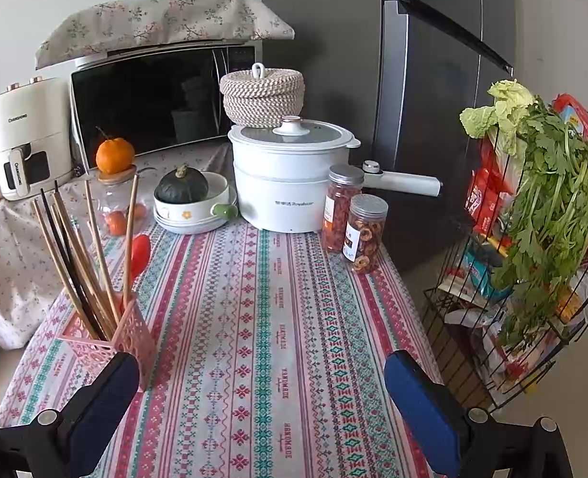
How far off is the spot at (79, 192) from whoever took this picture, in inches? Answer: 23.2
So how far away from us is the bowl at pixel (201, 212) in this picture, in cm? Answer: 51.3
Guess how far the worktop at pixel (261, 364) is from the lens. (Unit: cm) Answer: 32.9
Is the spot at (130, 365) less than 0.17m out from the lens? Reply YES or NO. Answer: YES
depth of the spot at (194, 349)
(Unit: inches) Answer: 13.4
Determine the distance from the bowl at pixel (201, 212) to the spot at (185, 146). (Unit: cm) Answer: 29.9
